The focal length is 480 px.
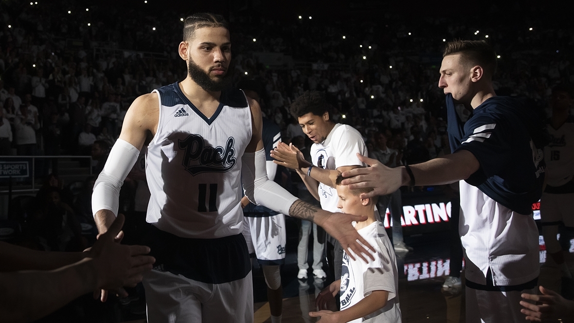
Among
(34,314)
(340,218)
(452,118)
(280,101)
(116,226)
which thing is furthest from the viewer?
(280,101)

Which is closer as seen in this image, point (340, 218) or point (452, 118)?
point (340, 218)

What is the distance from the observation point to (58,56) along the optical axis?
36.7ft

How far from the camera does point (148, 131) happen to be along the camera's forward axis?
238 cm

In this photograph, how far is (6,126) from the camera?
7.64 meters

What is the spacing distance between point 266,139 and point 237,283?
2.07 meters

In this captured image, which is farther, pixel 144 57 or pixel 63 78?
pixel 144 57

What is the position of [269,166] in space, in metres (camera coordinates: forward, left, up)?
(4.45, 0.17, -0.04)

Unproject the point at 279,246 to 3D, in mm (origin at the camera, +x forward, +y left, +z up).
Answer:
(4691, 74, -837)

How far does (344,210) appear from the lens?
2.66 meters

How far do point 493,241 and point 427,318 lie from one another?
244 cm

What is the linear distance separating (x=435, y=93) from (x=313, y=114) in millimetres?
13391

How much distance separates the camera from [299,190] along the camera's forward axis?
25.0 ft

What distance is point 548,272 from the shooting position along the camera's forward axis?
6.39 meters

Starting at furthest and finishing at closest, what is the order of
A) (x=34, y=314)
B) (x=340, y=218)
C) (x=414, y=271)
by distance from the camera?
1. (x=414, y=271)
2. (x=340, y=218)
3. (x=34, y=314)

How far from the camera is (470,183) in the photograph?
2125 mm

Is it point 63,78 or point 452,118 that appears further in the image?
point 63,78

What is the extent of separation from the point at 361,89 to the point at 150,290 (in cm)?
1441

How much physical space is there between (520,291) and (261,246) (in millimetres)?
2704

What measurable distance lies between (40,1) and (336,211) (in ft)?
46.6

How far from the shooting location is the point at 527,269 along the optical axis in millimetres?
2484

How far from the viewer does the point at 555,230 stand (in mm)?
5500

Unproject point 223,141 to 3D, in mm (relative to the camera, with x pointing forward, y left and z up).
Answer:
(2445, 326, 101)
